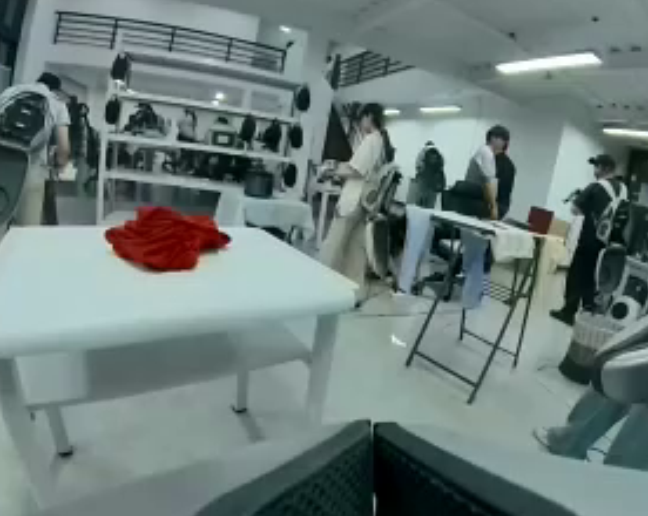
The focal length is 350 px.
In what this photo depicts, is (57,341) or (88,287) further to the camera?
(88,287)

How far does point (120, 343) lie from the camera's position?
21.86 inches

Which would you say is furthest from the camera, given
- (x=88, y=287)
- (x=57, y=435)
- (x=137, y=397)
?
(x=137, y=397)

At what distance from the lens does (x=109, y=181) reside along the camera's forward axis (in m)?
3.609

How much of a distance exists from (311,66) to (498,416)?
4.166 m

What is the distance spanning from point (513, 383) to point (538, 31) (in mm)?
3481

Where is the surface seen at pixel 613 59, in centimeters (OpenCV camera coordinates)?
(298.5, -210.8, 269.1)

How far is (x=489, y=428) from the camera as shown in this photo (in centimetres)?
153.6

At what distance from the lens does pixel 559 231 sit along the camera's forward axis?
5.023m

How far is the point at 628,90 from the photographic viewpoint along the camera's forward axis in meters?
3.458

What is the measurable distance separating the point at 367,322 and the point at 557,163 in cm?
438.0

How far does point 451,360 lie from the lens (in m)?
2.161

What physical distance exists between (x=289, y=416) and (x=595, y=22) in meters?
3.972

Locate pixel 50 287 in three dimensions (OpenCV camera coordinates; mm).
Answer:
(-516, 56, 592)

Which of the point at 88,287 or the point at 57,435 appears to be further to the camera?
the point at 57,435

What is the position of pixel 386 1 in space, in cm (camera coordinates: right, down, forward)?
(59.9, -273.0, 321.4)

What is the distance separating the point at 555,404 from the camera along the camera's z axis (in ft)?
5.709

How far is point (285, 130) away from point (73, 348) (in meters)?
3.432

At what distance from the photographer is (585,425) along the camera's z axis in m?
1.180

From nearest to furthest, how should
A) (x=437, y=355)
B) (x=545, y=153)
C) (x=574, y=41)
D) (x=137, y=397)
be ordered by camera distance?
(x=137, y=397)
(x=437, y=355)
(x=574, y=41)
(x=545, y=153)

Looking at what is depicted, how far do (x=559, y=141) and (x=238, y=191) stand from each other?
475.4 centimetres

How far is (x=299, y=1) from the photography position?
3.699 metres

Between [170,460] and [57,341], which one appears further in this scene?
[170,460]
